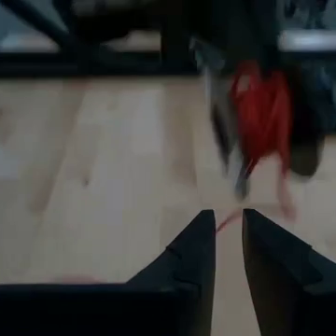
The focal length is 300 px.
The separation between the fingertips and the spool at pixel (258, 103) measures 7.5 centimeters.
